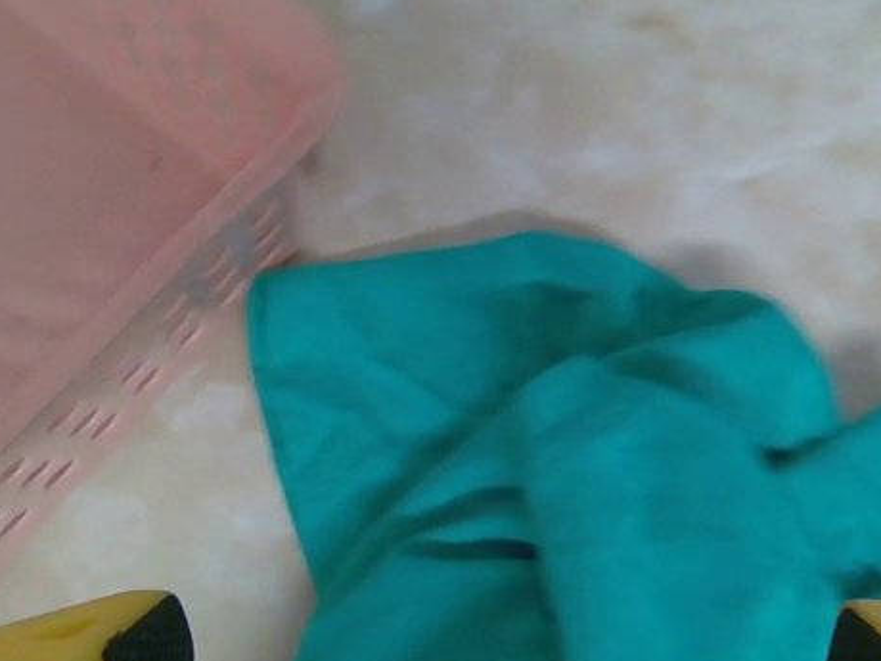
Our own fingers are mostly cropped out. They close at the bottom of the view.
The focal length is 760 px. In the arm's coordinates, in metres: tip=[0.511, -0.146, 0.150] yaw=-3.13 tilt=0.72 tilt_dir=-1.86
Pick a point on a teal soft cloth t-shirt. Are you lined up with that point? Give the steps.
Teal soft cloth t-shirt: at (594, 510)
Going straight down, the gripper lands at: (411, 586)
Error right in the picture ≈ 0.038 m
Error up in the picture ≈ 0.018 m
Picture right, in the arm's axes = (cos(yaw), sin(yaw)) = (cos(-3.13), sin(-3.13)) = (-1.000, -0.012)
Picture up, in the arm's axes = (-sin(yaw), cos(yaw)) = (0.012, -1.000)
Move = error right × picture right + error up × picture up = 0.038 × (-1.000, -0.012) + 0.018 × (0.012, -1.000) = (-0.038, -0.018) m
Target = tip + move = (0.511, -0.146) + (-0.038, -0.018) = (0.473, -0.164) m
Distance to move = √((-0.038)² + (-0.018)²) = 0.042 m
Lined up (within 0.02 m)? 0.042 ≥ 0.02, so no
